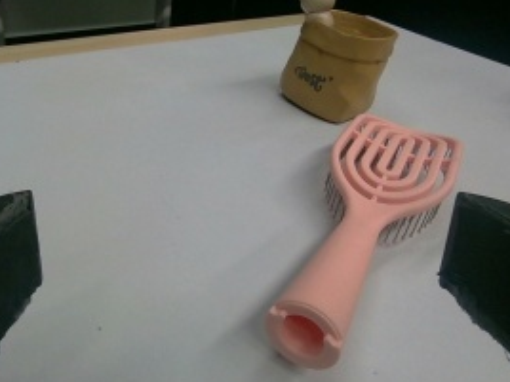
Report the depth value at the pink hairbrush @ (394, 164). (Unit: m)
0.263
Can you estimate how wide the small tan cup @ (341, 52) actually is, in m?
0.076
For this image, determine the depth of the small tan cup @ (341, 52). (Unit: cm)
33.0
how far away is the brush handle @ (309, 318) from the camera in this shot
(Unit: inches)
6.2
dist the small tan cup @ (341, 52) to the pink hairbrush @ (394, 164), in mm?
115
